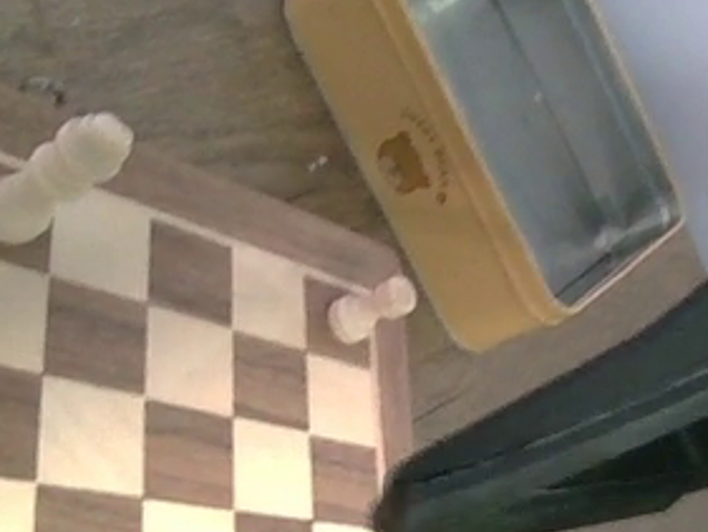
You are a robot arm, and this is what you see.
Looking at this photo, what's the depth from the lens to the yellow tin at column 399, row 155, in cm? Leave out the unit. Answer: 43
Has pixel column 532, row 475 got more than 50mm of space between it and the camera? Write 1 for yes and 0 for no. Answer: 1
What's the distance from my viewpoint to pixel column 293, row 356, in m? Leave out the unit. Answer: 0.34
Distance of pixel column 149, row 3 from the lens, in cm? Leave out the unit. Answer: 40
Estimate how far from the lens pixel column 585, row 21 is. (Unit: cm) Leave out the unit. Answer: 55
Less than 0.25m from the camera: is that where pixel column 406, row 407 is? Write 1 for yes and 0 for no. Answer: 0
